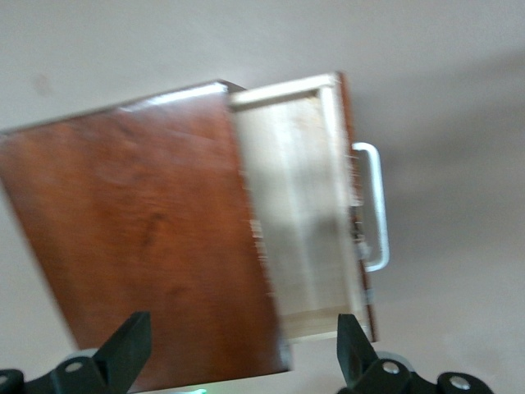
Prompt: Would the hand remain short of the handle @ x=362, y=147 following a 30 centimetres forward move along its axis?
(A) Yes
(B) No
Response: (B) No

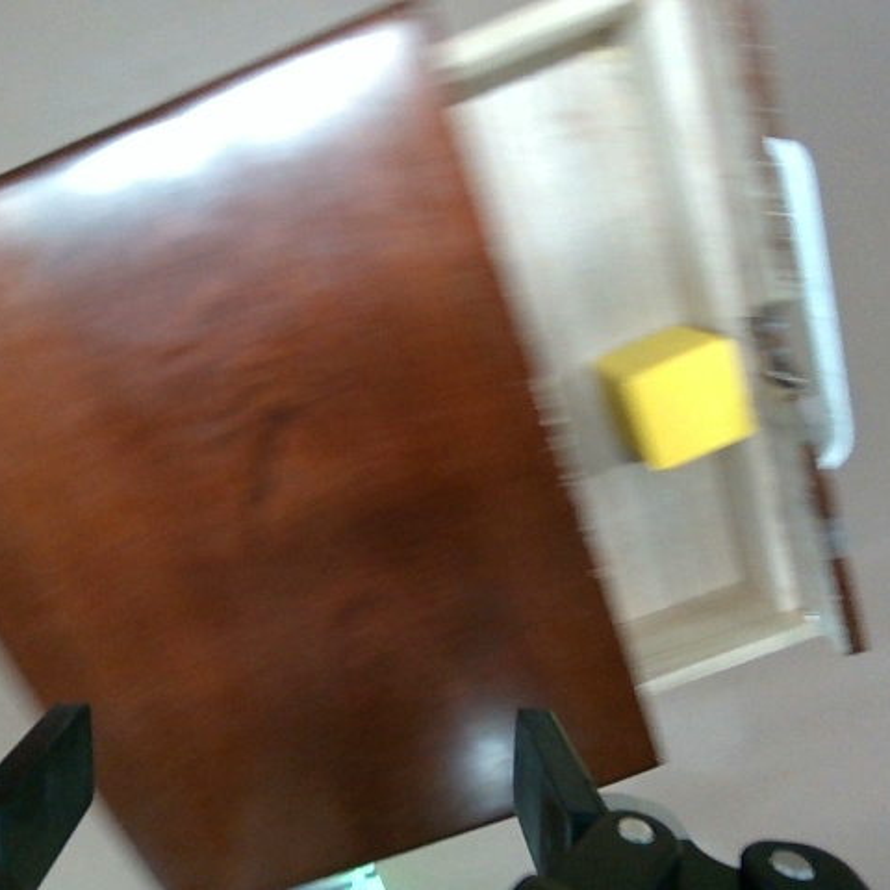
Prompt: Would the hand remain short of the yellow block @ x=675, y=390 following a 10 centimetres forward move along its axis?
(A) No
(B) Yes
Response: (B) Yes

